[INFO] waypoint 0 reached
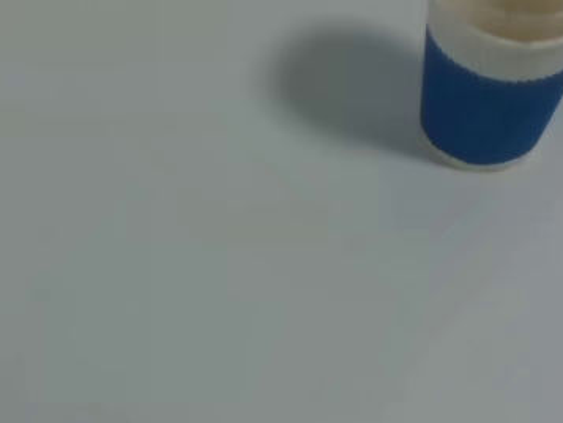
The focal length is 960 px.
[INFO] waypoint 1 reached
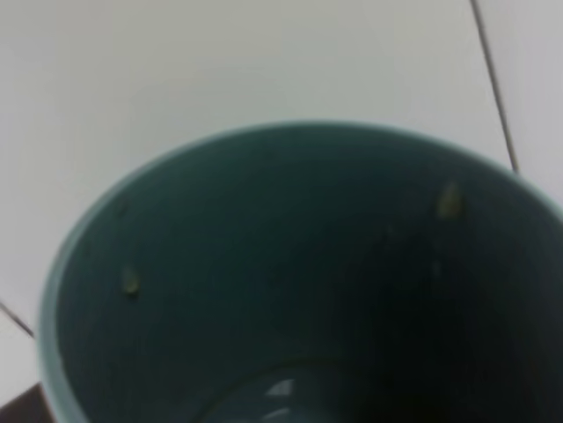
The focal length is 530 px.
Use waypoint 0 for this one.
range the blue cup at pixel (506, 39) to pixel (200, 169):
145 millimetres
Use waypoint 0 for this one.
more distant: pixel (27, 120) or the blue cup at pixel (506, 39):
Pixel (27, 120)
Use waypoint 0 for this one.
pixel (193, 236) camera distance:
412 millimetres
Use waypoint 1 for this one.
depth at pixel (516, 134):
370 millimetres
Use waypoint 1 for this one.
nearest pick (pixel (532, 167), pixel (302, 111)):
Pixel (302, 111)
